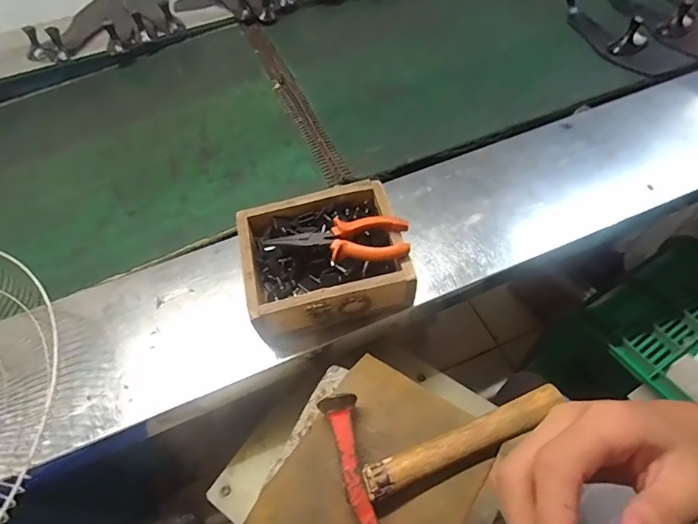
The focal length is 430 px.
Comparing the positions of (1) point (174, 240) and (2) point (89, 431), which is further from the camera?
(1) point (174, 240)

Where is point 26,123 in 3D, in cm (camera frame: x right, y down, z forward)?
(-63.7, -27.3, 84.0)

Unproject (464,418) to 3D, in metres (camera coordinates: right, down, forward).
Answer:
(0.106, 0.144, 0.392)

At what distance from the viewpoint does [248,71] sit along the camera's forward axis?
0.792 meters

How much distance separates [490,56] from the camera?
82.5 cm

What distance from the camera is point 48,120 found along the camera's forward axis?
0.832 metres

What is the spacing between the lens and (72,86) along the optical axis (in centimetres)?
86.7

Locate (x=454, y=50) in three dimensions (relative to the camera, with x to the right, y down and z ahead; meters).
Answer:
(0.208, -0.416, 0.838)

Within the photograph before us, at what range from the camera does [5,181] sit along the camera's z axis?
71.9 centimetres

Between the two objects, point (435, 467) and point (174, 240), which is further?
point (174, 240)

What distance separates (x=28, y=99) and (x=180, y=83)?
0.323 m

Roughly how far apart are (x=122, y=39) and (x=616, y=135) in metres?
0.918

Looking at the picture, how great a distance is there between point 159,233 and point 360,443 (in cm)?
42.8

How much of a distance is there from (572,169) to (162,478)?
106.7 centimetres

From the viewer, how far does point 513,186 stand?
1.934 feet

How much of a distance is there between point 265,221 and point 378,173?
0.212m

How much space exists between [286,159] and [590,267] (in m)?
0.856

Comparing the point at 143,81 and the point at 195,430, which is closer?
the point at 143,81

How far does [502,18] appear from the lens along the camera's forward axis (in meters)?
0.854

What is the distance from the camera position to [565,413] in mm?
218

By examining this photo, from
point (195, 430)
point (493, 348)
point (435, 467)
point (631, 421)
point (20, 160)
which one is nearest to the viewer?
point (631, 421)

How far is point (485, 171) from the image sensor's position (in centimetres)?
60.7

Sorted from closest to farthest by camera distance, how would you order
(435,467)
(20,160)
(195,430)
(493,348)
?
(435,467)
(20,160)
(195,430)
(493,348)
